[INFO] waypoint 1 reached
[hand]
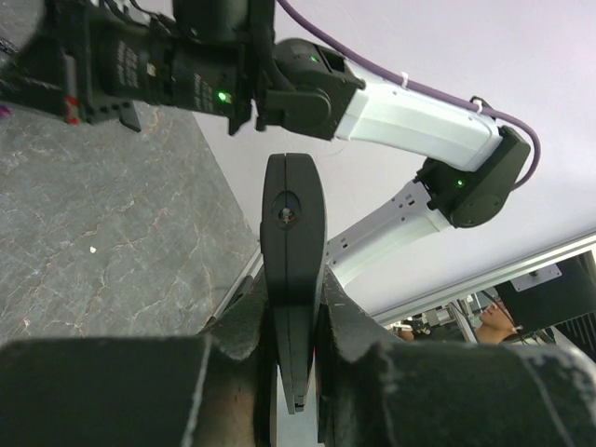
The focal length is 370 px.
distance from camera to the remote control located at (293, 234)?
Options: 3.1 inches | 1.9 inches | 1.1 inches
3.1 inches
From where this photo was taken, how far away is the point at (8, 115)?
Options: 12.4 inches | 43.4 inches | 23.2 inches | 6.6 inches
12.4 inches
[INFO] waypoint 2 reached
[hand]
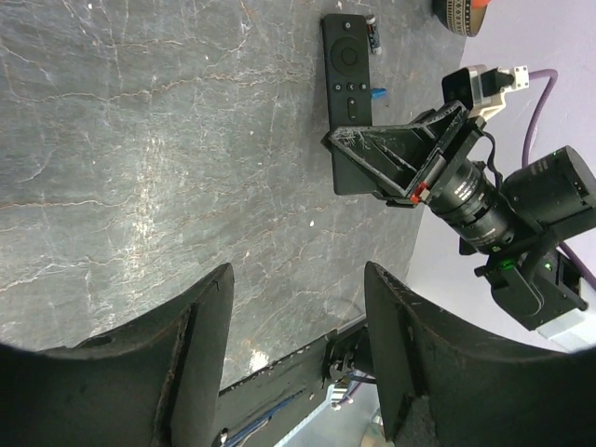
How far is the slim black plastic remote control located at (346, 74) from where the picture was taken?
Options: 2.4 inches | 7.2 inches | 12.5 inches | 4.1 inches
12.5 inches
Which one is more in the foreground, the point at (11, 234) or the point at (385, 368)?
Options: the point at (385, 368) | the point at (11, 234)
the point at (385, 368)
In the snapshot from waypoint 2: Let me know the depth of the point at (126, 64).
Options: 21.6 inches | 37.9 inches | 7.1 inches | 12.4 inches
7.1 inches
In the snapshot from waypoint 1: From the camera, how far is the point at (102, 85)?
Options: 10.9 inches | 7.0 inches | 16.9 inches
10.9 inches
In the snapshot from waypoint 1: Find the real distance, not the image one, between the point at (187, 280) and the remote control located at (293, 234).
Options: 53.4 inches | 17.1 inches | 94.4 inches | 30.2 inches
17.1 inches
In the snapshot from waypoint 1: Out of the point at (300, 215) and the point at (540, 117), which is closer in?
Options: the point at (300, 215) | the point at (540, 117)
the point at (300, 215)
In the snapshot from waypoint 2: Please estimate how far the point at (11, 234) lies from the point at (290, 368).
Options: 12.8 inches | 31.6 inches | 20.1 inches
12.8 inches
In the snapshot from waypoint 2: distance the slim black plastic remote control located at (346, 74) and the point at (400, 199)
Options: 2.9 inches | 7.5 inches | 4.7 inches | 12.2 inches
4.7 inches
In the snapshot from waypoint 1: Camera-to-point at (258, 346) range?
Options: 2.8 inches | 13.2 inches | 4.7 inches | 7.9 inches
2.8 inches
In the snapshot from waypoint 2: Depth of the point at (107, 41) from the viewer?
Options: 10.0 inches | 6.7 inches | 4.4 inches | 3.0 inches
6.7 inches
